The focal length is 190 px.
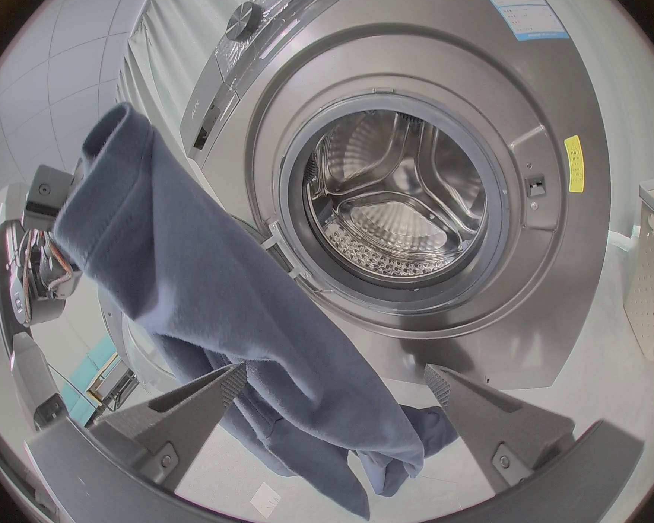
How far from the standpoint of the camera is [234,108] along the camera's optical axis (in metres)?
0.225

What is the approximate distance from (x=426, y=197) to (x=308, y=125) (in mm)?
364

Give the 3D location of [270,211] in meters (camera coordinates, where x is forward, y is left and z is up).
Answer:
(0.344, 0.103, 0.091)

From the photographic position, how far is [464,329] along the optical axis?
0.262 meters

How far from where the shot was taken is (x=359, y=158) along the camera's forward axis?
1.582 ft

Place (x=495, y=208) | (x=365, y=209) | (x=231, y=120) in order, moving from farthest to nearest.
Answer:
(x=365, y=209)
(x=231, y=120)
(x=495, y=208)

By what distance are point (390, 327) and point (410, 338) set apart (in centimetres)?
4.6

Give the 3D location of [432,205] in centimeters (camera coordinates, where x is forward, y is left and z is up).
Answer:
(45.0, -27.1, 14.6)

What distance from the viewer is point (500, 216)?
15.9 cm

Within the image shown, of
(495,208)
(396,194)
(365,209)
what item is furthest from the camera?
(365,209)

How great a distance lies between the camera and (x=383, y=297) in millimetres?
336

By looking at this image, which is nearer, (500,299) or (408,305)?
(500,299)

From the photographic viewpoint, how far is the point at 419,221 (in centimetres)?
49.8

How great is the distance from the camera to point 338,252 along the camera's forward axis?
0.411 m

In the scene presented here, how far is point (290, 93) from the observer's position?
19.4 cm

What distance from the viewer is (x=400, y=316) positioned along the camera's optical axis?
331 mm

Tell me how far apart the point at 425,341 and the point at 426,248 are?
28.4 centimetres

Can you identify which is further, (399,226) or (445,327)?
(399,226)

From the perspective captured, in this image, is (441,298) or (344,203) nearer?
(441,298)

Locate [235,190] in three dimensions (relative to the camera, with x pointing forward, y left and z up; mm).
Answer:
(340, 174, 137)

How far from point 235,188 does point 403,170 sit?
385mm

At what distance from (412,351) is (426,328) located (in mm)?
83

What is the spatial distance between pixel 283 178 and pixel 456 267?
30.6 cm
